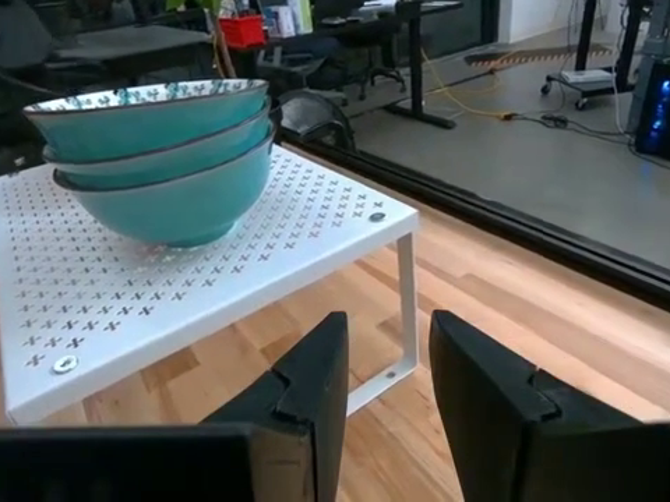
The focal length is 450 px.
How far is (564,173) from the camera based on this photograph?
7.915 feet

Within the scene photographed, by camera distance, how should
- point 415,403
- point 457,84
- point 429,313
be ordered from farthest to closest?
1. point 457,84
2. point 429,313
3. point 415,403

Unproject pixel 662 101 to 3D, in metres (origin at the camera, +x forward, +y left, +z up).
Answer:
(2.353, -1.785, 0.819)

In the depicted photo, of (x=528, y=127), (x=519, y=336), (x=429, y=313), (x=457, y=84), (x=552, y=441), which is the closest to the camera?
(x=552, y=441)

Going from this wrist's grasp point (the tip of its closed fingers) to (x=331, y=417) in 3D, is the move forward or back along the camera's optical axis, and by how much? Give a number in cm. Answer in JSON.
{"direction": "back", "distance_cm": 3.5}

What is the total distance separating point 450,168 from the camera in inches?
104.14

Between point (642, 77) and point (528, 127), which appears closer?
point (642, 77)

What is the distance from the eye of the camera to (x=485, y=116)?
3.312 metres

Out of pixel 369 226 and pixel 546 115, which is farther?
pixel 546 115

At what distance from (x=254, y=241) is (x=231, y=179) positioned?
0.157 feet

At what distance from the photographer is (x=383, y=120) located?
349.6 cm

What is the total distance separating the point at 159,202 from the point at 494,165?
264.1cm

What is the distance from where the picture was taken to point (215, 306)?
21.7 centimetres

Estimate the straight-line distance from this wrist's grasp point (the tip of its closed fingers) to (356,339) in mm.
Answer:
277

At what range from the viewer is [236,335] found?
40.2 centimetres

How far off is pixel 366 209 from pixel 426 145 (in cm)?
283.8

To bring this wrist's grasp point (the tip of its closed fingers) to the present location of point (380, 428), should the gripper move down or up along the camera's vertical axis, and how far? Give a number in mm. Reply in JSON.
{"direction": "down", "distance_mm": 103}

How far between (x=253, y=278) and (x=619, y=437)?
0.669 ft

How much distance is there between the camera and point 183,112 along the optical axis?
0.201 m

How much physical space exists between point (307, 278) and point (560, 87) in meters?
4.079

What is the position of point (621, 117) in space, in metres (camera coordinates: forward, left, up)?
(2.982, -1.971, 0.917)

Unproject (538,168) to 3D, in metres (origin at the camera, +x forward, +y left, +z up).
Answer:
(2.515, -1.163, 0.475)

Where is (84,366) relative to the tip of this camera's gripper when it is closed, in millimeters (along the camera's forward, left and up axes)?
(84, 121, -30)

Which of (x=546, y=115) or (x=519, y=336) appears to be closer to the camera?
(x=519, y=336)

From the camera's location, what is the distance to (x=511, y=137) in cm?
292.4

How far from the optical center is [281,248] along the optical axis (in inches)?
10.02

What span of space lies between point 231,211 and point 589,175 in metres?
2.589
